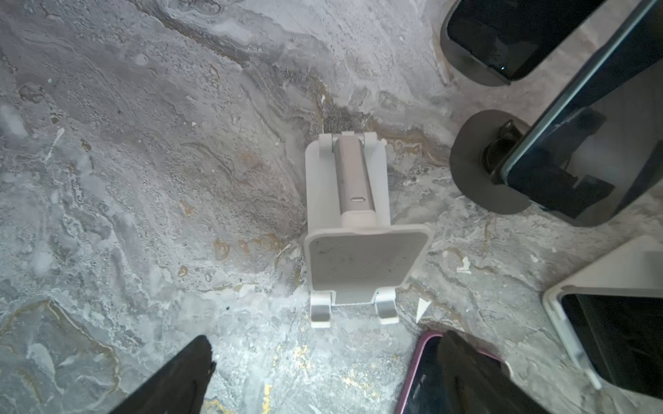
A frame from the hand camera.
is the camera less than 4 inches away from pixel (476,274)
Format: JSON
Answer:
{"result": false}
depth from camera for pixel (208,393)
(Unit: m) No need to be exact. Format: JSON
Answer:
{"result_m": 0.18}
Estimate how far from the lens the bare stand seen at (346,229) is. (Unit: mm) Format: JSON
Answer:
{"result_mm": 110}
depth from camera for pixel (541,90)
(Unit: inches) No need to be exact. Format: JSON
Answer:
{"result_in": 8}
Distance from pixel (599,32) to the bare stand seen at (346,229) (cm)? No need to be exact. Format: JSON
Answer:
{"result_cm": 31}
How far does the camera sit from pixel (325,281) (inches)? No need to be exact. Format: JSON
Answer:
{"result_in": 6}
